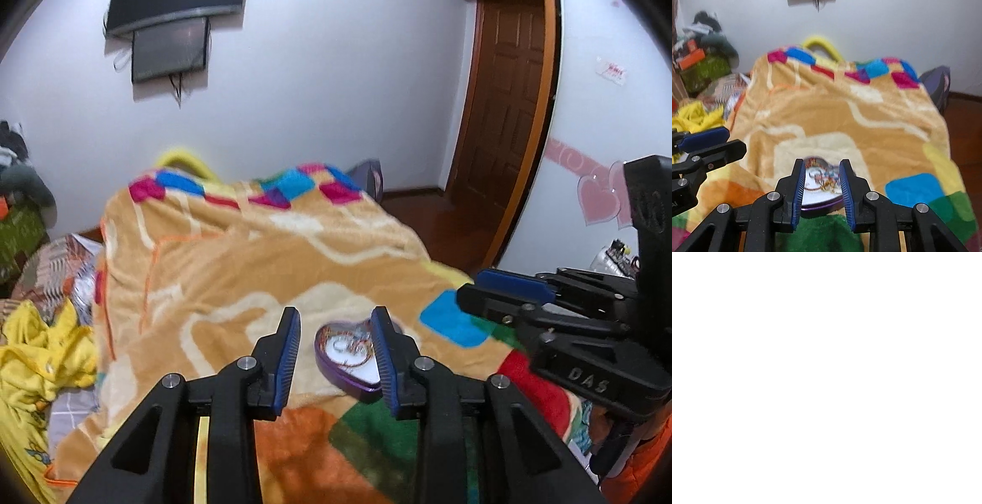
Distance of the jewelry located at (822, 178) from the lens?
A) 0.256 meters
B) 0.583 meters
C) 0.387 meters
A
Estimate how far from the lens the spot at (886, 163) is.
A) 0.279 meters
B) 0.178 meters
A
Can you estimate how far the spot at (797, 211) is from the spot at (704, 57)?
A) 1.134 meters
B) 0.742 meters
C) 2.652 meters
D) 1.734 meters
D
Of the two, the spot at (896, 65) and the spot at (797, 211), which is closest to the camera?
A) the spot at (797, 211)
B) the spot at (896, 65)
A
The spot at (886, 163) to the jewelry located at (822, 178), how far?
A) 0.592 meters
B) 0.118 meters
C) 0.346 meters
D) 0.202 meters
B
